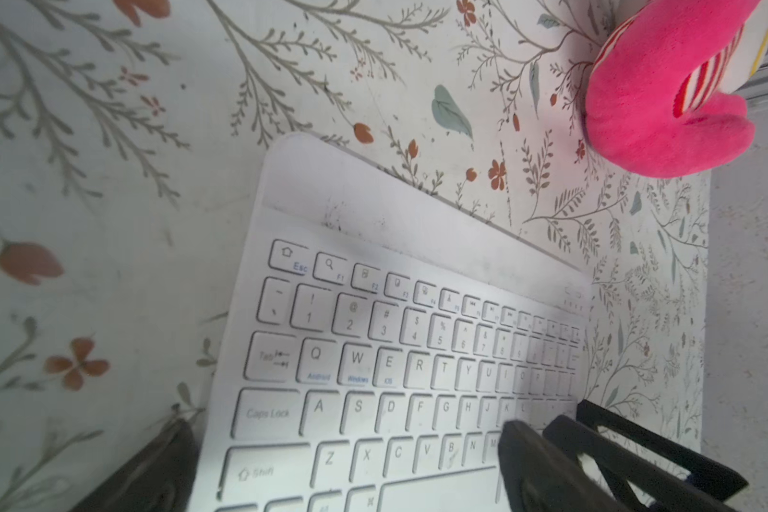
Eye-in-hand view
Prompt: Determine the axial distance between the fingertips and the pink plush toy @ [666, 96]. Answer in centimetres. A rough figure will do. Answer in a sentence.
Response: For the fingertips to be even with the pink plush toy @ [666, 96], the arm must advance 15 centimetres.

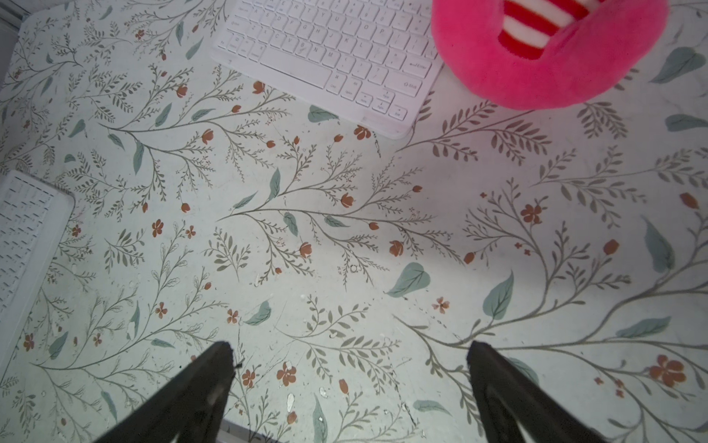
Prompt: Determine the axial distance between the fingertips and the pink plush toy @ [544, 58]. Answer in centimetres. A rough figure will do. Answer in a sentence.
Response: For the fingertips to be even with the pink plush toy @ [544, 58], the arm must advance 10 centimetres.

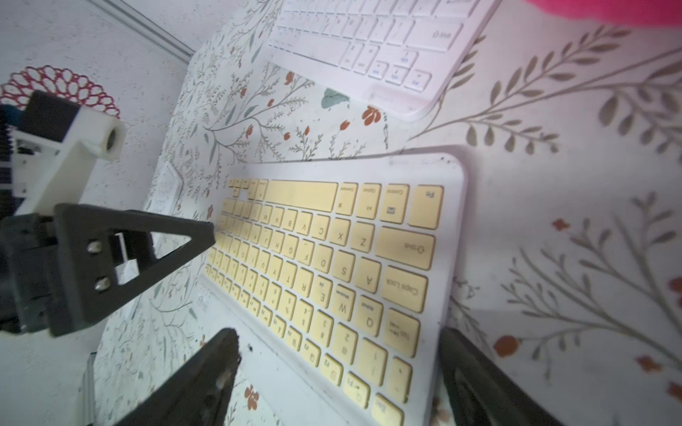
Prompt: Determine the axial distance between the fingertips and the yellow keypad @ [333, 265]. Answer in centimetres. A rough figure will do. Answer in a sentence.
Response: For the fingertips to be even with the yellow keypad @ [333, 265], the arm must advance 5 centimetres.

